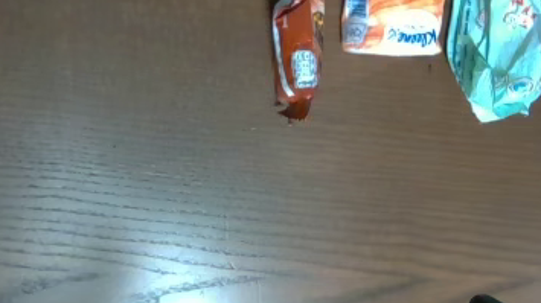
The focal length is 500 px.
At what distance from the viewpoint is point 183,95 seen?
0.941 ft

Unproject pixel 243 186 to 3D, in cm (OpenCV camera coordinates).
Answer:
(-1.8, 2.2, 30.9)

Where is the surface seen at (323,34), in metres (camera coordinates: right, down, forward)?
(0.031, -0.070, 0.298)

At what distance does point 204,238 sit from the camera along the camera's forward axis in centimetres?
31.1

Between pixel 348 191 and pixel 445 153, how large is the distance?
0.228ft

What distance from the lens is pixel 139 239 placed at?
30.1 cm

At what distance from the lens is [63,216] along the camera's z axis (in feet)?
0.942

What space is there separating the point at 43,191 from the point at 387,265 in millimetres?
229

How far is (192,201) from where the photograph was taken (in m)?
0.304

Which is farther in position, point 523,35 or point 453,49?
point 453,49

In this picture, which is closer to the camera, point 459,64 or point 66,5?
point 66,5

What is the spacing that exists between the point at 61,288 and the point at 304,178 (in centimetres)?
16.7

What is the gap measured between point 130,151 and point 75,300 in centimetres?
10.3

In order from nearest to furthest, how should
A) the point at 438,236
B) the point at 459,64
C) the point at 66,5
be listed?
the point at 66,5 → the point at 459,64 → the point at 438,236

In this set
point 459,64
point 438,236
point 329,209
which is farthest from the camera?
point 438,236

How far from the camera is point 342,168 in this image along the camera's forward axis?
32.1 cm

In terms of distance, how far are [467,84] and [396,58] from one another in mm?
43

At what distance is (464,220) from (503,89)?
104mm

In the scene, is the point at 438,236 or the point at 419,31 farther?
the point at 438,236

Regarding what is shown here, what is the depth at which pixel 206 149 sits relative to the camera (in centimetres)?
29.8

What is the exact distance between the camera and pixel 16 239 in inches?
11.16

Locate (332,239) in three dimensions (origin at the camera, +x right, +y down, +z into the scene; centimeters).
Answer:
(4.0, 5.8, 33.2)

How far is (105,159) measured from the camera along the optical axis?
285mm
